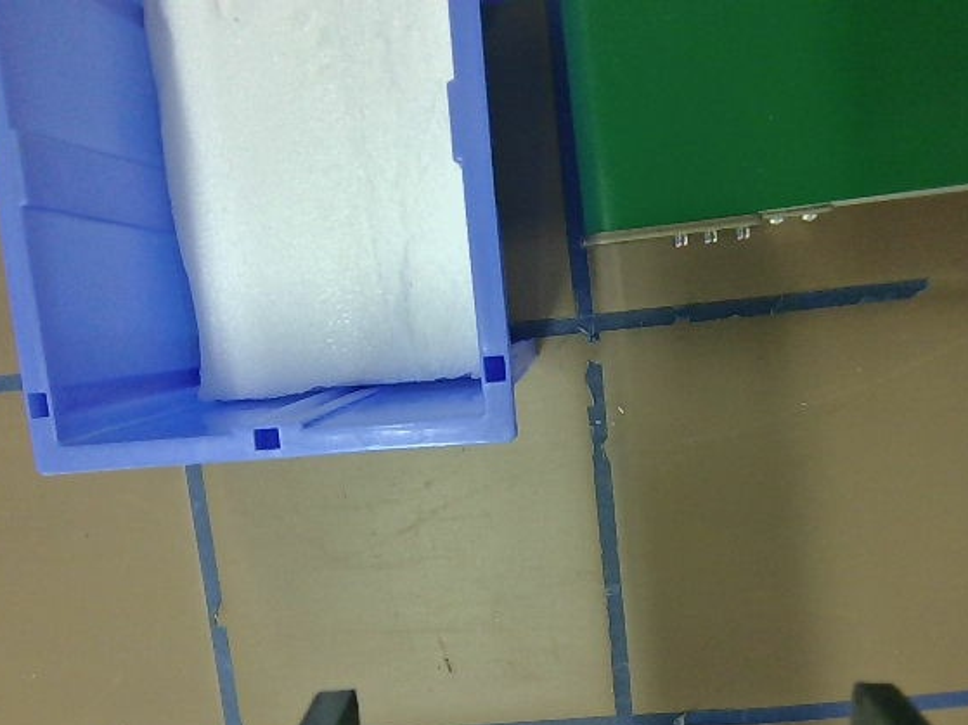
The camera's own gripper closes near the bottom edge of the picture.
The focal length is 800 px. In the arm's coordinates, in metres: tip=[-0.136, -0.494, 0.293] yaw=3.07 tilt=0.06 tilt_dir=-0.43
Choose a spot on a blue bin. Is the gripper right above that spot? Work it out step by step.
Blue bin: pixel (99, 284)
Spot straight below the gripper: (591, 469)
Offset right in the image ≈ -0.222 m
Offset up in the image ≈ 0.103 m
Image right, in the arm's axes = (cos(yaw), sin(yaw)) = (cos(3.07), sin(3.07)) = (-0.997, 0.072)
Image up, in the arm's axes = (-sin(yaw), cos(yaw)) = (-0.072, -0.997)
Move = offset right × image right + offset up × image up = -0.222 × (-0.997, 0.072) + 0.103 × (-0.072, -0.997) = (0.214, -0.119) m
New position = tip + move = (-0.136, -0.494) + (0.214, -0.119) = (0.078, -0.613) m
Distance to move = √(0.214² + (-0.119)²) = 0.245 m
Lined up (within 0.02 m)? 0.245 ≥ 0.02, so no
